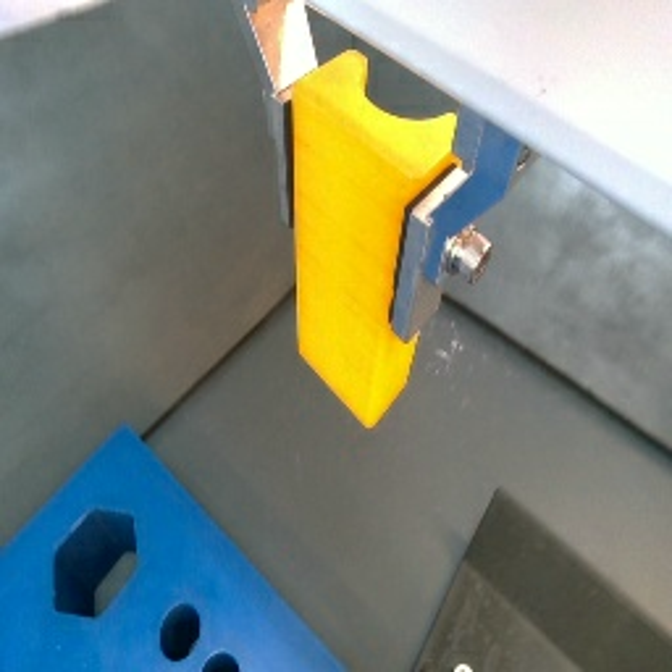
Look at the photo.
farther of pixel (148, 610) and pixel (589, 513): Pixel (589, 513)
est. distance pixel (203, 410) to pixel (229, 153): 0.158 m
pixel (507, 384) distance from lens: 0.328 m
depth of pixel (224, 56): 0.337 m
